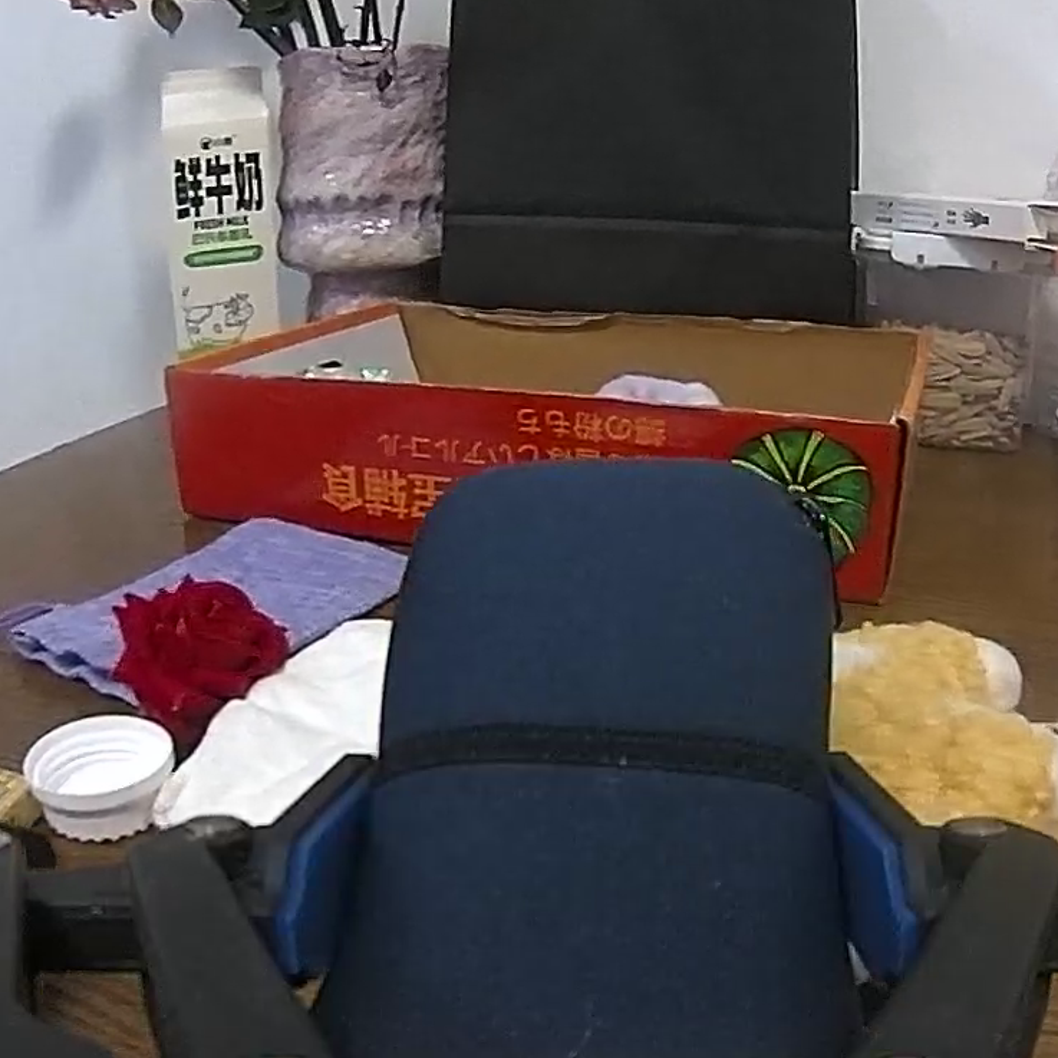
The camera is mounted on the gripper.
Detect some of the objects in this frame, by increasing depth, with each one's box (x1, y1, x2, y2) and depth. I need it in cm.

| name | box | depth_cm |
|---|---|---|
| white plastic lid | [23, 713, 175, 841] | 24.7 |
| white cloth | [154, 620, 392, 827] | 27.0 |
| red rose flower | [113, 577, 289, 757] | 28.7 |
| red cardboard box | [165, 304, 924, 601] | 43.7 |
| white milk carton | [162, 67, 278, 356] | 64.2 |
| stone flower vase | [278, 45, 448, 317] | 64.6 |

